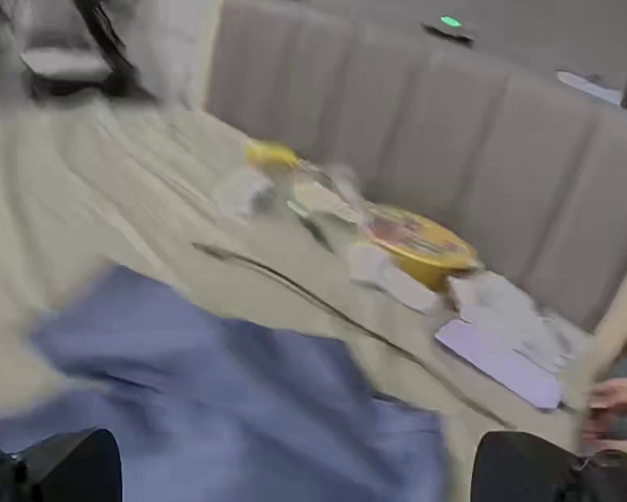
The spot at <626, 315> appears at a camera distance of 63 centimeters.
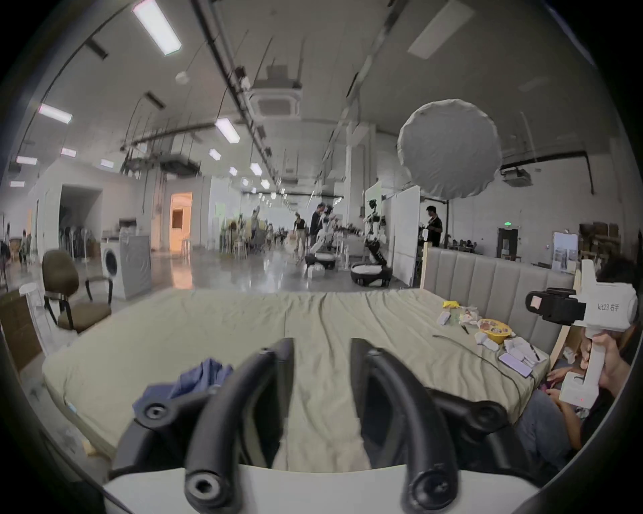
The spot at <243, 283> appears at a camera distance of 308 centimeters.
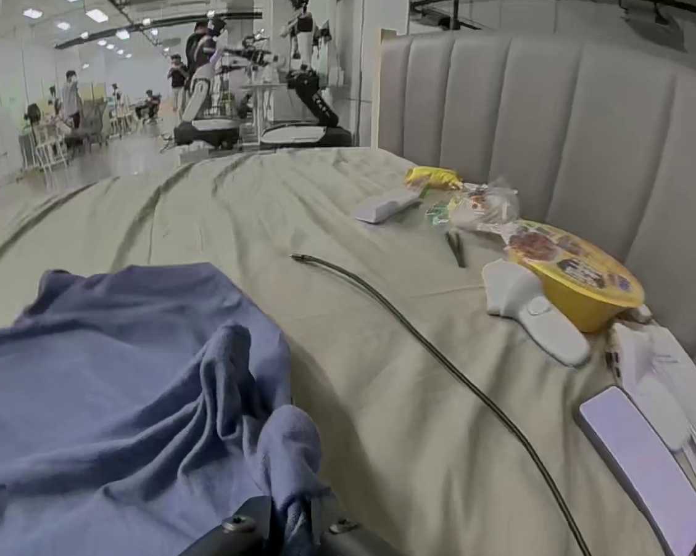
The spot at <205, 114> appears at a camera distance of 349 centimeters.
